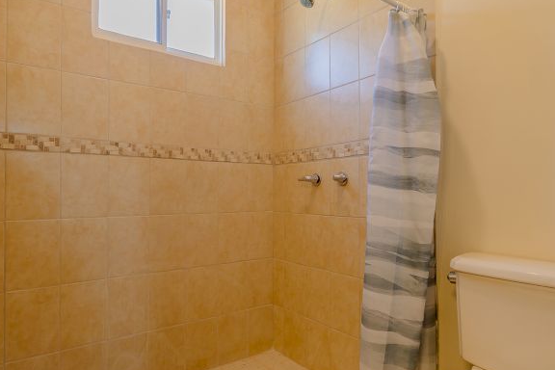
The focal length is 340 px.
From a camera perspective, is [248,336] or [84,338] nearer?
[84,338]

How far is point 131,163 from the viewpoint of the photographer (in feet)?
5.60

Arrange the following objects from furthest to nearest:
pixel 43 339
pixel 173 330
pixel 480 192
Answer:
pixel 173 330 > pixel 43 339 > pixel 480 192

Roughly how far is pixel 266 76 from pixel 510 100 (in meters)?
1.39

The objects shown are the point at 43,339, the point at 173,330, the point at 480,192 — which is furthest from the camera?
the point at 173,330

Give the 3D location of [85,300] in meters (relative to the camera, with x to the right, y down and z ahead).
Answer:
(-0.89, 0.54, 1.59)

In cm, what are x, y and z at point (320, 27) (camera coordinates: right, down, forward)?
(23, -86, 188)

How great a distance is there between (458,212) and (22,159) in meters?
1.78

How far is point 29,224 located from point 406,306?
1574 mm

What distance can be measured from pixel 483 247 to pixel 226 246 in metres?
1.30

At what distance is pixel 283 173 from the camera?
6.97 ft

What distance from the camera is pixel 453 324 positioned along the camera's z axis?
1.28 m

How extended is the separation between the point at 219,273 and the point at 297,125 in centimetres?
97

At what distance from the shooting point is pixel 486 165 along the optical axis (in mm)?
1196

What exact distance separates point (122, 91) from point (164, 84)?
0.21m

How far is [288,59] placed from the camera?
209 cm

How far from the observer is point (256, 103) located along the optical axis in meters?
2.13

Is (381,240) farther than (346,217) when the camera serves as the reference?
No

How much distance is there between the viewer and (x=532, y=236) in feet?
3.56

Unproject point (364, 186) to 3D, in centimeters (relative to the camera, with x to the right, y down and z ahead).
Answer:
(41, 1, 162)

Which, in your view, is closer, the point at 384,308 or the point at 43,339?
the point at 384,308

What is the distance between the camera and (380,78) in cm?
131

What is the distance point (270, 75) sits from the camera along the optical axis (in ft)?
7.19
